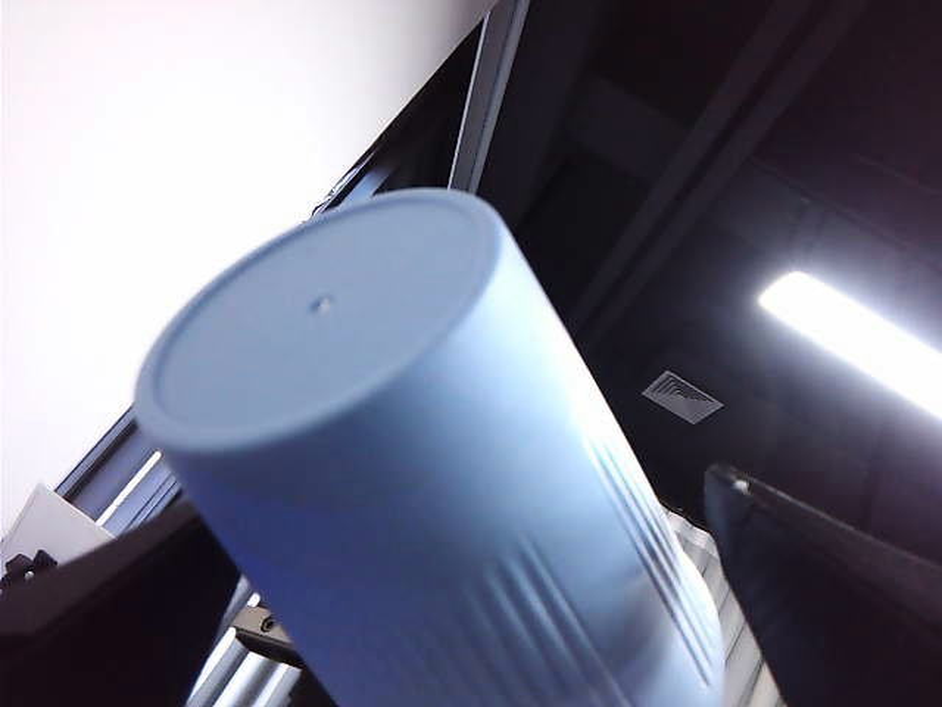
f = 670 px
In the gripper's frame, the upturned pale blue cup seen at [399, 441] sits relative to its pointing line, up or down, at 0.03 meters up.
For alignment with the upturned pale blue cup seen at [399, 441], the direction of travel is left.
